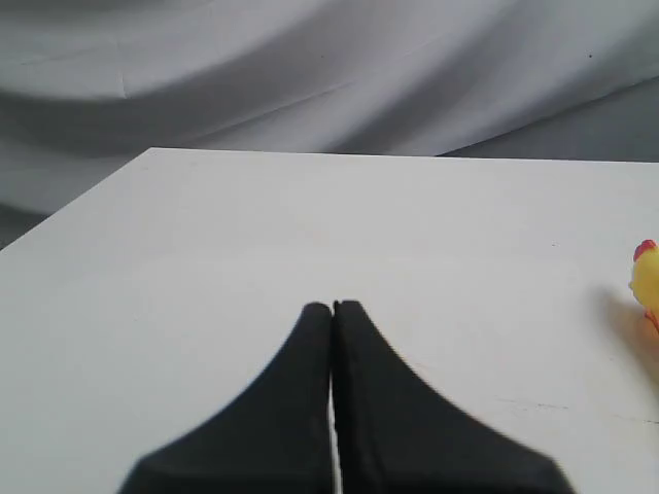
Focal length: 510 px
camera range to the chicken at column 644, row 285	14.5 in.
the chicken at column 644, row 285 left-right relation to gripper	Right.
